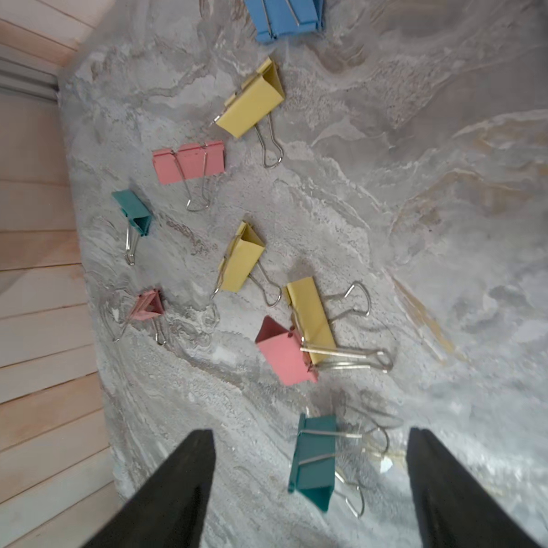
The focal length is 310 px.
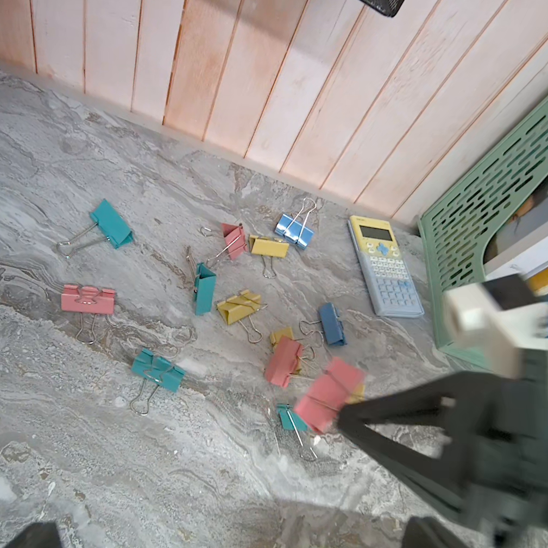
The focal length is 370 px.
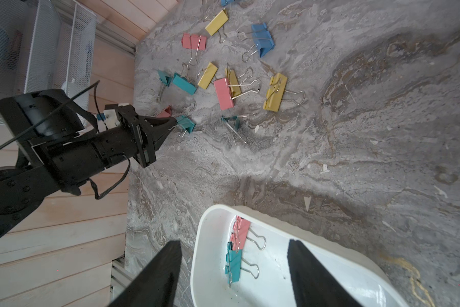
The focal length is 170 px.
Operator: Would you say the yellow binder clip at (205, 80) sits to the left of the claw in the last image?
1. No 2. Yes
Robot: 2. Yes
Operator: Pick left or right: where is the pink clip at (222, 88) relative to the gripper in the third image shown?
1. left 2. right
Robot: 1. left
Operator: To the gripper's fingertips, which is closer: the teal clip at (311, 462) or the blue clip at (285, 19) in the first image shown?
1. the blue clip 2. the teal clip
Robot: 2. the teal clip
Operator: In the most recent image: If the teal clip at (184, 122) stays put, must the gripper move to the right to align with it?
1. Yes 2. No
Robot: 2. No
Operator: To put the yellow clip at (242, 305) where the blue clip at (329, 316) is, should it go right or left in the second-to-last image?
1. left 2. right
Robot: 2. right
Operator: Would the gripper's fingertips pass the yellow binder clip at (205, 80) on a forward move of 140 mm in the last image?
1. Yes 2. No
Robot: 2. No
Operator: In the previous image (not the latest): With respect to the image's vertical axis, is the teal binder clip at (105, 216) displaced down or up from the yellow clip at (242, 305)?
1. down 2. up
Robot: 2. up
